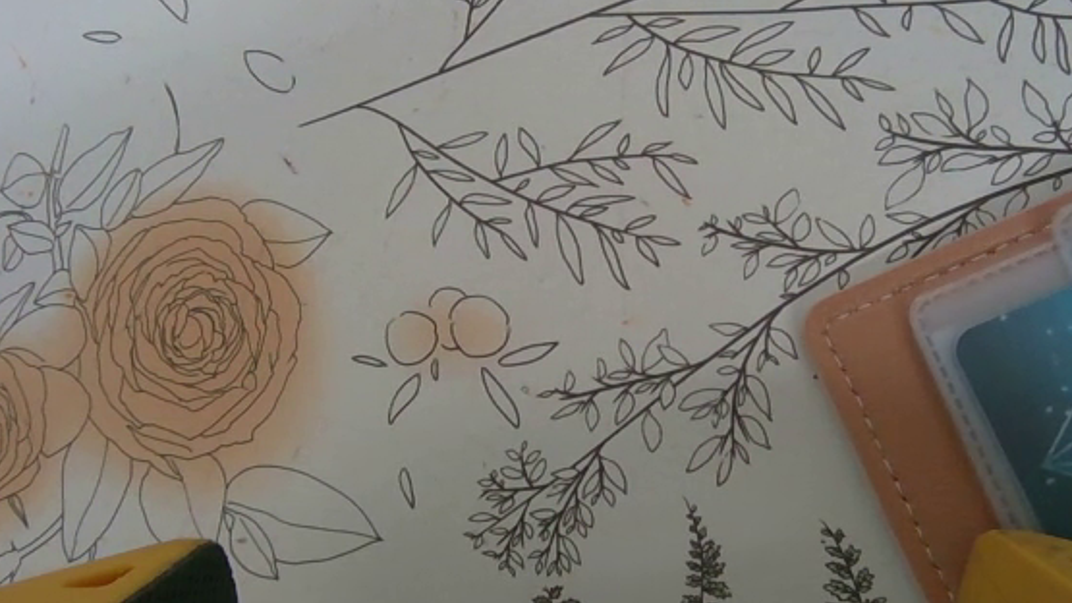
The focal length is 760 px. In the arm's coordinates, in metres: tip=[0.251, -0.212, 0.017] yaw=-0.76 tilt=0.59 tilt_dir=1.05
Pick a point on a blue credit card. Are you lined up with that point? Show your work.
Blue credit card: pixel (1034, 362)
Going straight down, the gripper lands at: (611, 553)
Gap right in the image ≈ 0.055 m
Gap up in the image ≈ 0.025 m
Image right, in the arm's axes = (cos(yaw), sin(yaw)) = (cos(-0.76), sin(-0.76)) = (0.725, -0.689)
Image up, in the arm's axes = (-sin(yaw), cos(yaw)) = (0.689, 0.725)
Move = gap right × image right + gap up × image up = 0.055 × (0.725, -0.689) + 0.025 × (0.689, 0.725) = (0.057, -0.020) m
Goal = tip + move = (0.251, -0.212) + (0.057, -0.020) = (0.308, -0.232) m
Length of the move = √(0.057² + (-0.020)²) = 0.060 m
Lined up (within 0.02 m)? 0.060 ≥ 0.02, so no
